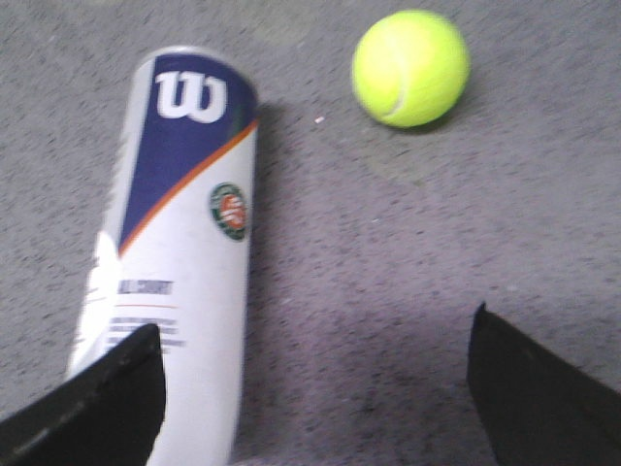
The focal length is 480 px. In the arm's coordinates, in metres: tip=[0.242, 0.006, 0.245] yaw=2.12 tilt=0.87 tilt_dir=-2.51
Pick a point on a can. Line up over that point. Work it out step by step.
Can: at (184, 243)
Going straight down, the gripper lands at: (346, 421)
Error right in the image ≈ -0.064 m
Error up in the image ≈ 0.066 m
Image right, in the arm's axes = (cos(yaw), sin(yaw)) = (cos(2.12), sin(2.12)) = (-0.522, 0.853)
Image up, in the arm's axes = (-sin(yaw), cos(yaw)) = (-0.853, -0.522)
Move = error right · image right + error up · image up = -0.064 · (-0.522, 0.853) + 0.066 · (-0.853, -0.522) = (-0.023, -0.089) m
Goal = tip + move = (0.242, 0.006) + (-0.023, -0.089) = (0.219, -0.083) m
Distance to move = √((-0.023)² + (-0.089)²) = 0.092 m
Lined up before moving (within 0.02 m)? 0.092 ≥ 0.02, so no
